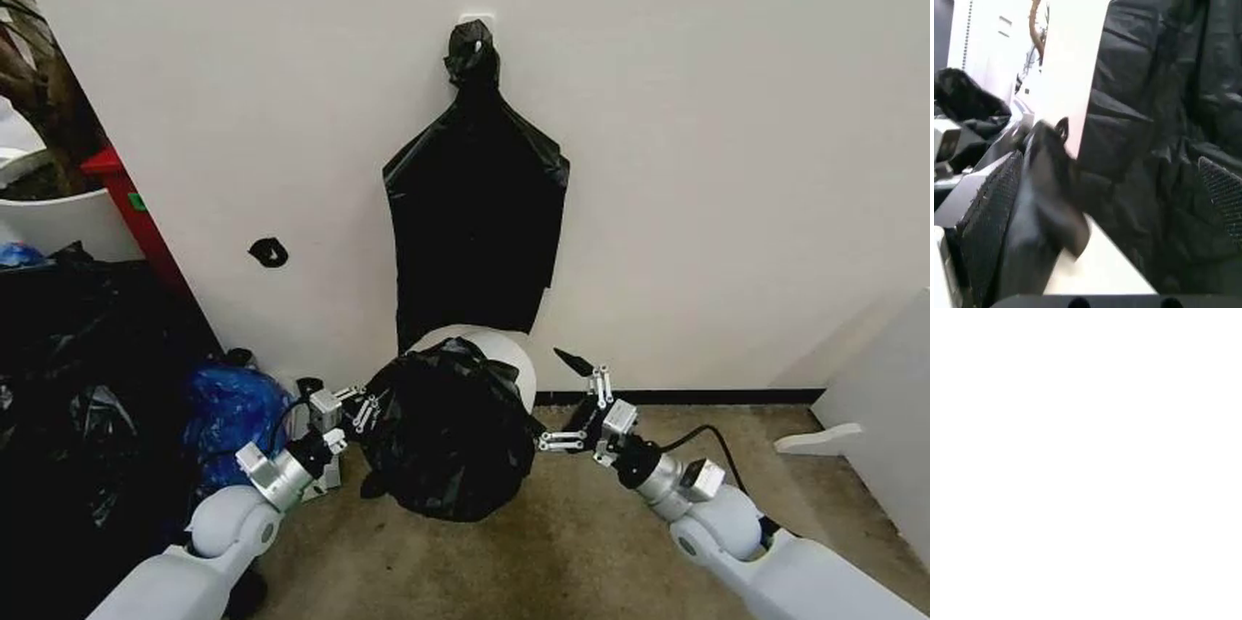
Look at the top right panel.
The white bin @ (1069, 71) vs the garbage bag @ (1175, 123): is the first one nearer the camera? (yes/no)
no
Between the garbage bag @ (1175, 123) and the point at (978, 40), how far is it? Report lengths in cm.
roughly 124.6 centimeters
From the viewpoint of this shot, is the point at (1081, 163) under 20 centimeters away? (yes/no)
no
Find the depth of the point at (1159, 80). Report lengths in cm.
roughly 36.4 centimeters
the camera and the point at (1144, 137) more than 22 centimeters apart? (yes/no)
yes
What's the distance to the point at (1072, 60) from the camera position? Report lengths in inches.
roughly 24.6 inches
